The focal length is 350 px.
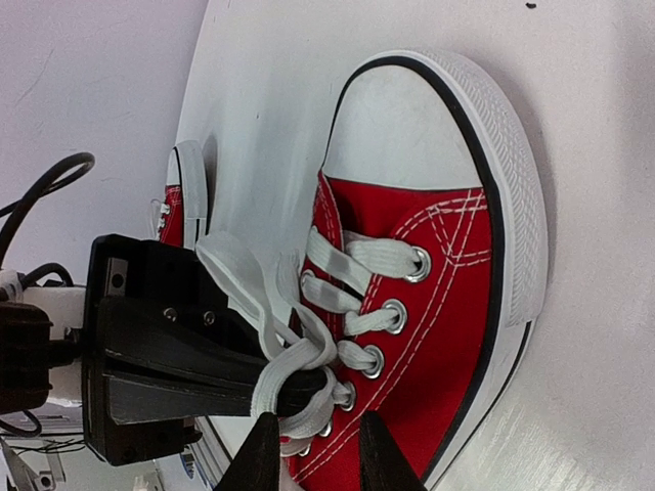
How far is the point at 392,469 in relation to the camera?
0.209 ft

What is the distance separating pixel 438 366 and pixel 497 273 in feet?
0.100

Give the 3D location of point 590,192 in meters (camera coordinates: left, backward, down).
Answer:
(-0.084, -0.087, -0.017)

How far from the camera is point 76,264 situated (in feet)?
1.724

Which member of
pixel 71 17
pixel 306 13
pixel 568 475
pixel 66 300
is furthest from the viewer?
pixel 71 17

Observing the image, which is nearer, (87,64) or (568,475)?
(568,475)

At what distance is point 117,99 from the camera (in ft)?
1.605

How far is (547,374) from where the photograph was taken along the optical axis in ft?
0.314

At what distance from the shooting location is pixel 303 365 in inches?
4.11

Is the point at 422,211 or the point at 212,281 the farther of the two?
the point at 212,281

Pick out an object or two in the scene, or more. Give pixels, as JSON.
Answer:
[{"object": "lace", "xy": [292, 358]}]

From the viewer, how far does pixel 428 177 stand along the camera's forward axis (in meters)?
0.092

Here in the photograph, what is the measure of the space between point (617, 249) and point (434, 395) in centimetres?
7.1

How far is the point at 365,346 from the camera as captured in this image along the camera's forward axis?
10.3 cm

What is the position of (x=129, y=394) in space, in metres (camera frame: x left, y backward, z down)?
(0.069, -0.107, 0.053)

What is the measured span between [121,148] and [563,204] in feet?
2.005

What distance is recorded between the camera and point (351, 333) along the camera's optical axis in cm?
10.7

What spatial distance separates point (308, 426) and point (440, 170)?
0.085 meters
